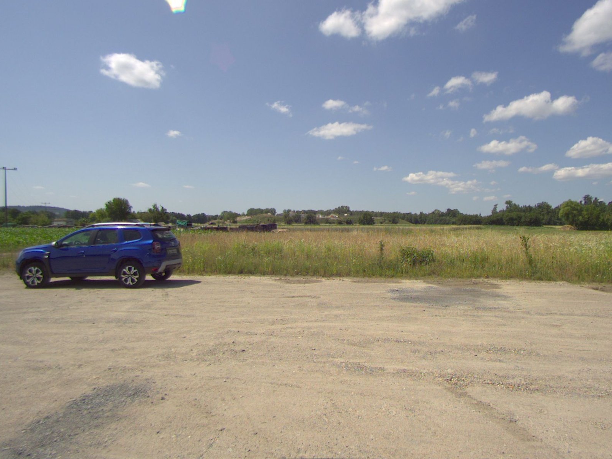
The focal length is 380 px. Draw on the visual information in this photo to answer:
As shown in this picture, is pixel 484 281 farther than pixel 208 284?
Yes

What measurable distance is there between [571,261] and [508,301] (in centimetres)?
560

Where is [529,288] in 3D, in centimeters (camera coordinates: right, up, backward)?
(574, -144, -935)

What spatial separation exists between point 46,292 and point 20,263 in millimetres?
2373

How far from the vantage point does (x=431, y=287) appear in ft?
31.8

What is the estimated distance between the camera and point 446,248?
1533 centimetres

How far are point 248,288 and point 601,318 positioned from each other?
7.22m

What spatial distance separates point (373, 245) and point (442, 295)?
6.51 metres

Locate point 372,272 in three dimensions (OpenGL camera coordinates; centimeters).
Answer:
(220, -138, -1234)

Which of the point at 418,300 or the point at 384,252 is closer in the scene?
the point at 418,300

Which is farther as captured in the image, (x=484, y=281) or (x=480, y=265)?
(x=480, y=265)

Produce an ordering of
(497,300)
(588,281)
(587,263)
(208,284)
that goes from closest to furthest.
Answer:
(497,300)
(208,284)
(588,281)
(587,263)

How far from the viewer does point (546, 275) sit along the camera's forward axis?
11313mm

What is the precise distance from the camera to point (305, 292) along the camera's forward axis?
8.96 meters

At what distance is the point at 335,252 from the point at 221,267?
4.01 m

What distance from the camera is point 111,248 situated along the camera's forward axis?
10.2 m

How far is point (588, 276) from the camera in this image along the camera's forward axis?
11046mm

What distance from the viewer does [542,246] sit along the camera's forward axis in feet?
48.1

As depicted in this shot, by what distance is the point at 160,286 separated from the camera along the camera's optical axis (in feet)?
31.3

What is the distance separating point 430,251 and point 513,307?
5968mm

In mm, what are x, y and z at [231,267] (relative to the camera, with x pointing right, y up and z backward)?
(-2608, -1302, -13406)

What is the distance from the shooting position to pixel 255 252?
1425cm

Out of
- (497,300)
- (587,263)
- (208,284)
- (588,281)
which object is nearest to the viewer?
(497,300)
